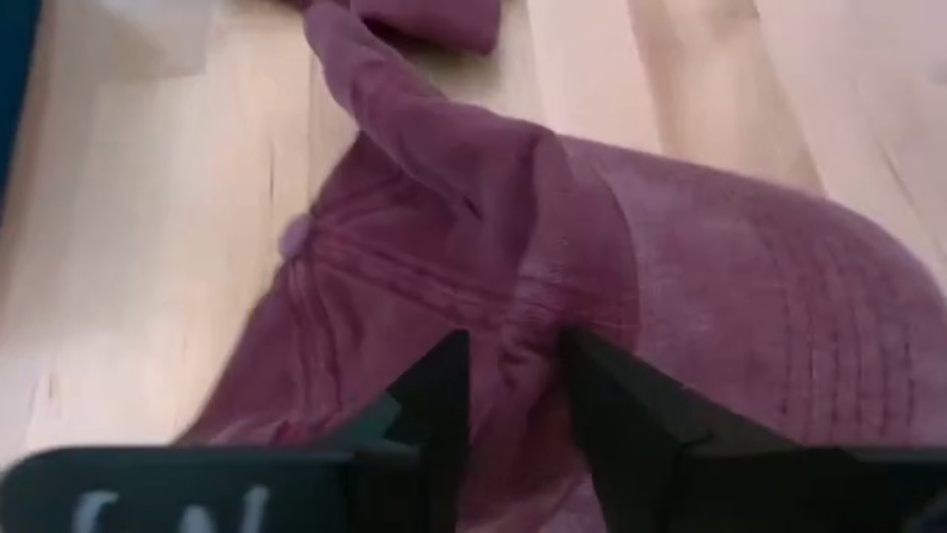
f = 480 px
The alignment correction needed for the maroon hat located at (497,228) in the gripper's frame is 5mm left and 24mm up.
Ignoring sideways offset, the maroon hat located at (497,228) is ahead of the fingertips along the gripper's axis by 23mm.
